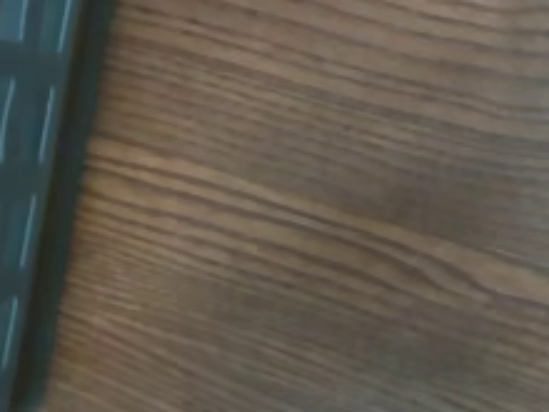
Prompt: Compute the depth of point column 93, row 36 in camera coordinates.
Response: roughly 32.5 centimetres

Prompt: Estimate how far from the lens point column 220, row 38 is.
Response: roughly 31.7 centimetres

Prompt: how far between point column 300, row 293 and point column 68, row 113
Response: roughly 10.7 centimetres

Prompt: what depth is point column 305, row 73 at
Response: roughly 30.5 centimetres

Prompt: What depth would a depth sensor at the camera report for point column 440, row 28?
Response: roughly 28.6 centimetres

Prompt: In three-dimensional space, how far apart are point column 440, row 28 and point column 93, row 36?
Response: roughly 13.0 centimetres

